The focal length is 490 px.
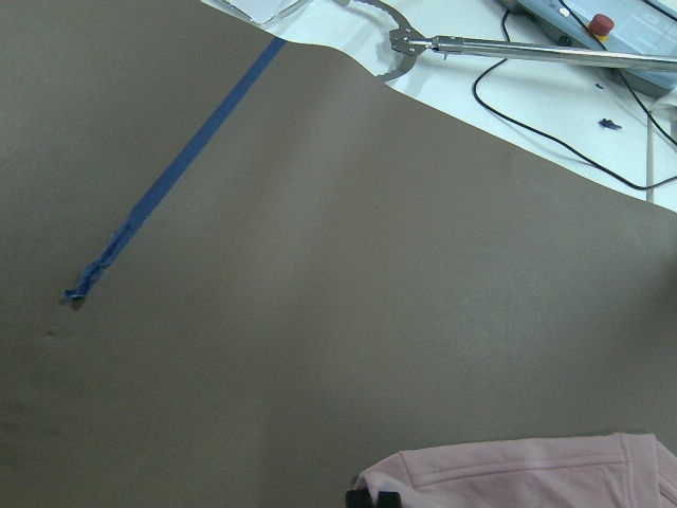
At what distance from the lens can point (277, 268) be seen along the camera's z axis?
0.929ft

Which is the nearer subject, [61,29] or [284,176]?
[284,176]

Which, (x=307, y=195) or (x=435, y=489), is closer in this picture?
(x=435, y=489)

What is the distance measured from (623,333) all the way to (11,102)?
0.410m

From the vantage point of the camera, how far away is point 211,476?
0.221 meters

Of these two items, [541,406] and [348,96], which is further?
[348,96]

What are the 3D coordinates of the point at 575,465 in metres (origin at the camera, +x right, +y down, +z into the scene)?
(0.127, 0.111, 0.263)

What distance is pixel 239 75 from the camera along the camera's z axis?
0.356 m

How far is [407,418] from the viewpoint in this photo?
0.839 feet

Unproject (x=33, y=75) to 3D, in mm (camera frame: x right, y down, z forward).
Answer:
(-196, -116, 314)

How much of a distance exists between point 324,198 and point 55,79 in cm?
18.9

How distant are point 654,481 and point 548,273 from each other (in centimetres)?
13.1

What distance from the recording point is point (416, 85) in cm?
56.7

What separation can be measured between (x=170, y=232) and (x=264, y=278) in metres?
0.060

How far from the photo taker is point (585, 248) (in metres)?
0.347

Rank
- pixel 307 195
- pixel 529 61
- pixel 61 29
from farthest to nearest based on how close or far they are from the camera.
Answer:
1. pixel 529 61
2. pixel 61 29
3. pixel 307 195

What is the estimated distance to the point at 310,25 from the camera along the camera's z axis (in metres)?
0.574

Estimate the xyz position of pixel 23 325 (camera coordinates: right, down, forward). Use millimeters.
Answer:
(-151, 33, 236)

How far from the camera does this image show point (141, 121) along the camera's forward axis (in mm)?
314

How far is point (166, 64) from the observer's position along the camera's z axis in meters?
0.346

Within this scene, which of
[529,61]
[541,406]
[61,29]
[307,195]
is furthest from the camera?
[529,61]

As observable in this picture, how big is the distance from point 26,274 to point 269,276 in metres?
0.122

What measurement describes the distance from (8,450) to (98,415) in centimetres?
3.6
